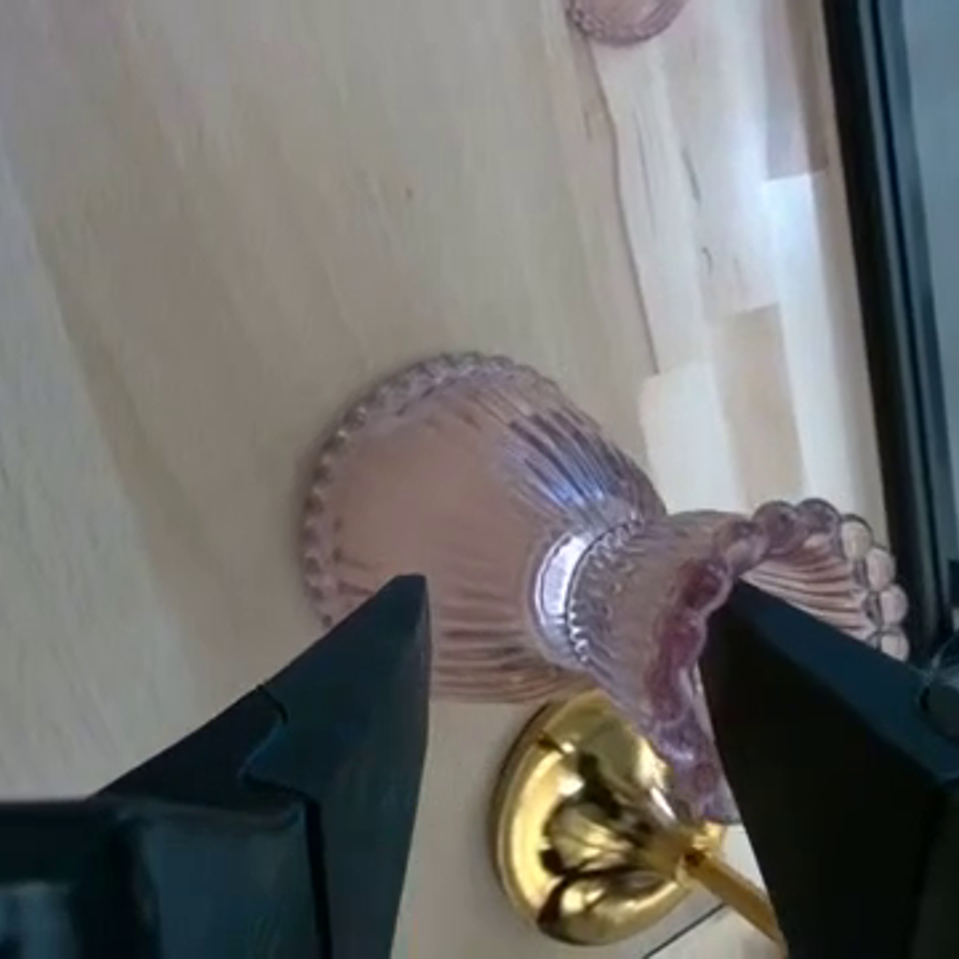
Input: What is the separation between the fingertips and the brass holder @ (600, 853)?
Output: 0.100 m
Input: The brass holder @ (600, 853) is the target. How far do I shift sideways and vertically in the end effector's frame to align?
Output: right by 0.012 m, down by 0.086 m
